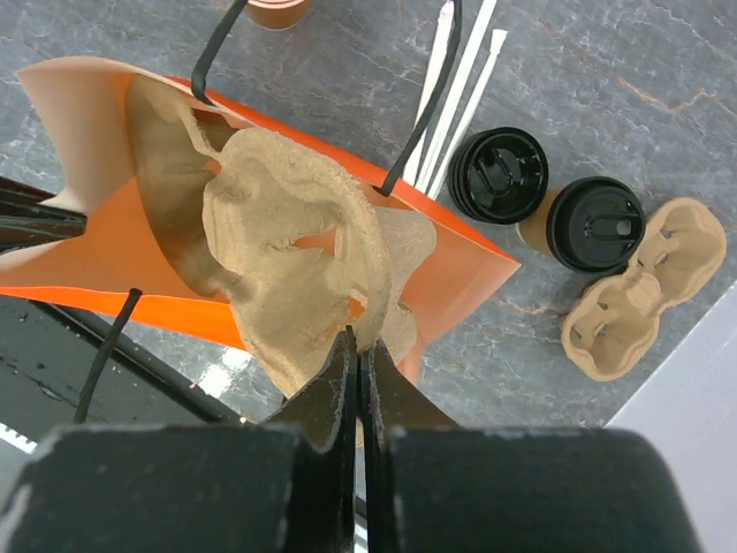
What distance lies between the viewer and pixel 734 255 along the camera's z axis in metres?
0.547

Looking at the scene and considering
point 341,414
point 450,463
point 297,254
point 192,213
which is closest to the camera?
point 450,463

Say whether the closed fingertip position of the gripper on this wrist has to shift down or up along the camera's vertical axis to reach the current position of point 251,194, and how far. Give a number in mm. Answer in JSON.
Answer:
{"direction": "up", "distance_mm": 54}

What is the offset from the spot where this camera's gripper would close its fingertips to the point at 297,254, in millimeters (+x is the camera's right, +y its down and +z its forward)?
(-28, -31, 46)

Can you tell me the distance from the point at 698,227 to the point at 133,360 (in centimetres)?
61.5

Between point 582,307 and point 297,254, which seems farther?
point 582,307

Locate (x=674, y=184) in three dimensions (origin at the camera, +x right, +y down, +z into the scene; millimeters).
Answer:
(355, -107, 513)

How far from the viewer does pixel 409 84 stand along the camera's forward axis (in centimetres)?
44.2

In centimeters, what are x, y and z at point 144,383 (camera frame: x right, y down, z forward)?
(-22.4, 10.6, 45.2)

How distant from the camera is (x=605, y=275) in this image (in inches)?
20.21

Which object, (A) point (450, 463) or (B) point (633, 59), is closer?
(A) point (450, 463)

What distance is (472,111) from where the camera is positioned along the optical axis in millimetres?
454

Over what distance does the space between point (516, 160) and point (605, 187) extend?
0.088 m

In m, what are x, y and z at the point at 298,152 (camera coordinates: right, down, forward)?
(-0.020, -0.038, 0.136)

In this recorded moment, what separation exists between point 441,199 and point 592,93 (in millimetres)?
200

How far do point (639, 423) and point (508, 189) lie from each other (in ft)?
1.162

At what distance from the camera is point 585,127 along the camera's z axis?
0.482 m

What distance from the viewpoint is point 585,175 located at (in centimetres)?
49.2

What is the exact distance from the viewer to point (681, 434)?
0.520 metres

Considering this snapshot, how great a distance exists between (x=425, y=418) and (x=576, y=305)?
448 millimetres

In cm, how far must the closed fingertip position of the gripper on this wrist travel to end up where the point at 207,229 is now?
9.0

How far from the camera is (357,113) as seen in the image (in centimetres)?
43.9

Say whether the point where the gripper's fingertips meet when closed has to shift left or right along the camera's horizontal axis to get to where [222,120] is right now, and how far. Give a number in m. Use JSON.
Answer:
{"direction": "left", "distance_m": 0.060}

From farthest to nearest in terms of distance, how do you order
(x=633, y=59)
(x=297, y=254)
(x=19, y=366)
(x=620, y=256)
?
(x=633, y=59) → (x=19, y=366) → (x=620, y=256) → (x=297, y=254)

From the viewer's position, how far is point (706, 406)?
1.705 ft

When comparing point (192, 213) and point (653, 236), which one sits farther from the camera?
point (653, 236)

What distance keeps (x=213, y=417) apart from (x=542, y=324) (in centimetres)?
38.0
